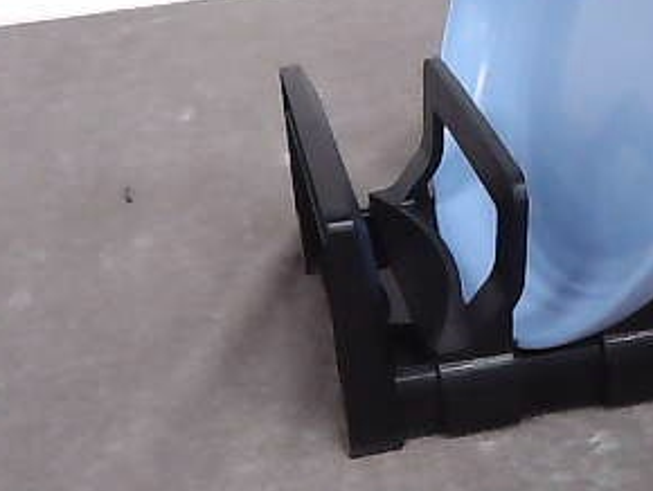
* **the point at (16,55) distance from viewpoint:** 65 cm
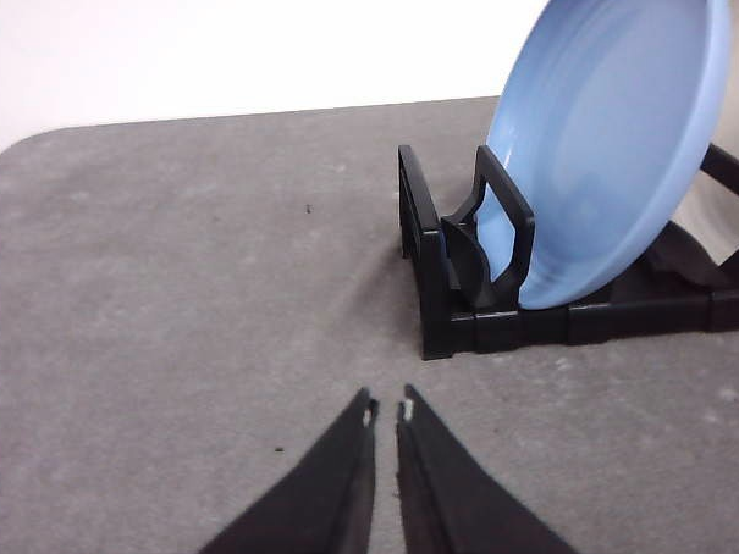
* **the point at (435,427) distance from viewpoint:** 10 cm
